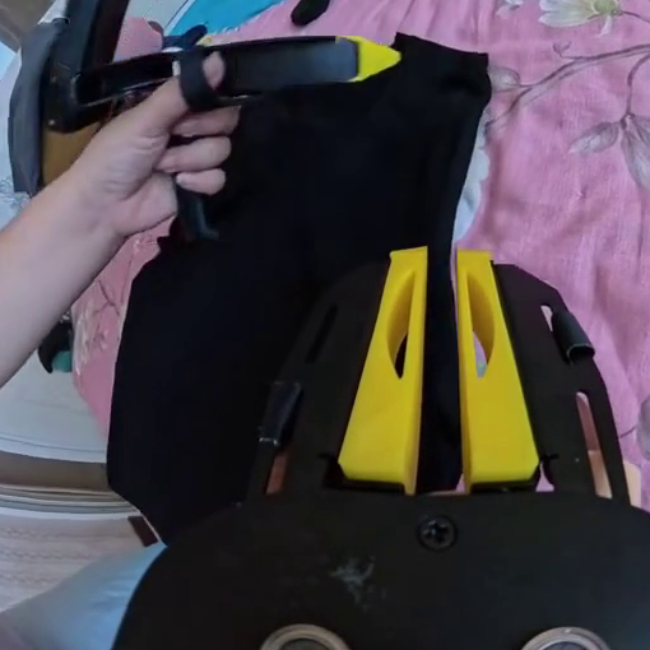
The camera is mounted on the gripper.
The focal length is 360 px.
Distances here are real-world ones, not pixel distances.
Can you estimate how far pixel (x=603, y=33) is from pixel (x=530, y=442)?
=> 11.5 inches.
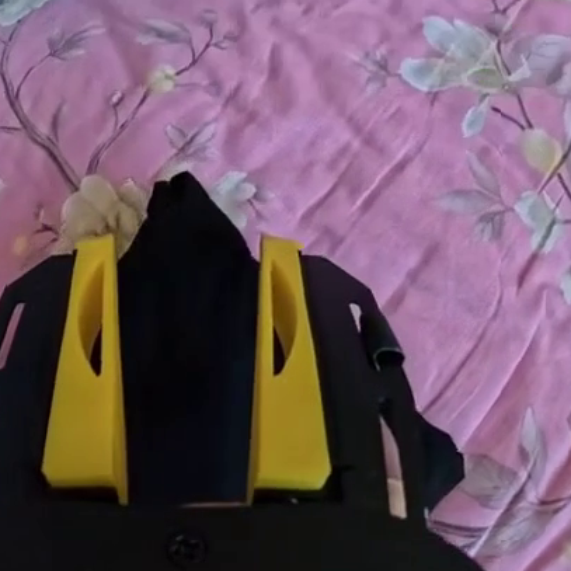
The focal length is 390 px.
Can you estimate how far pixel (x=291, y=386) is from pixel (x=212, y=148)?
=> 8.7 inches.
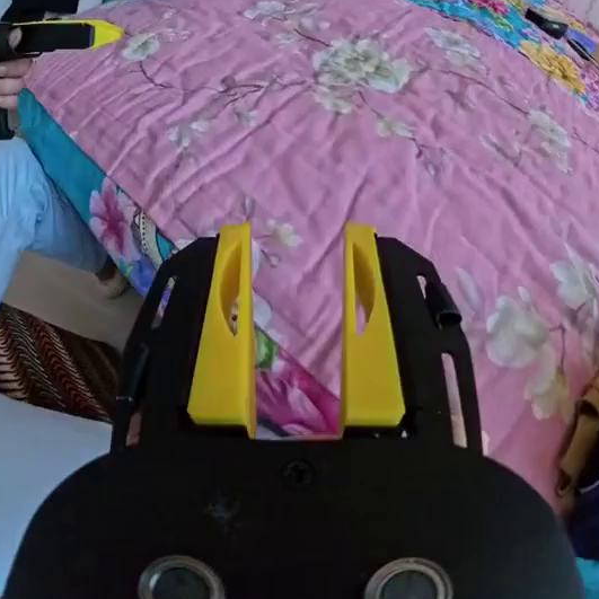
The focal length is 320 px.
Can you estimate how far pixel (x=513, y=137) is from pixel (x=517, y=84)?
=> 7.9 inches.
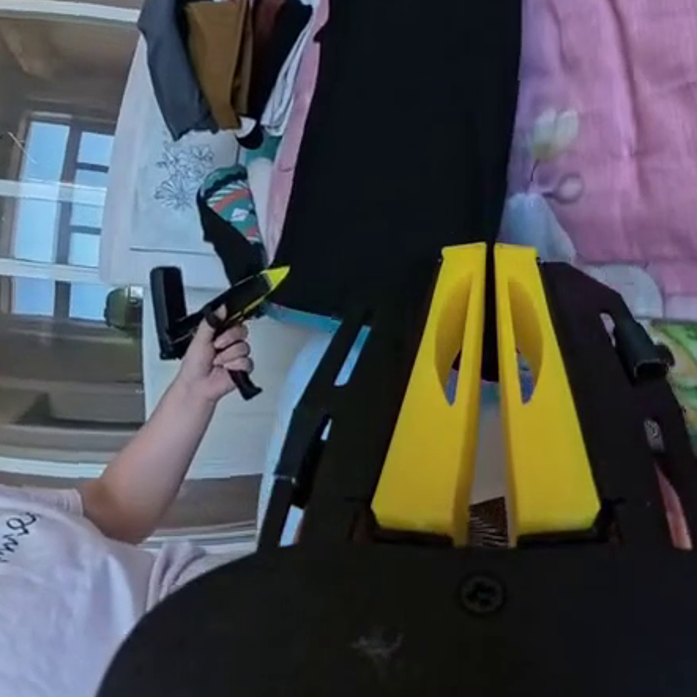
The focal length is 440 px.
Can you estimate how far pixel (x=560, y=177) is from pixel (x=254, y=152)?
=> 41.0 inches.
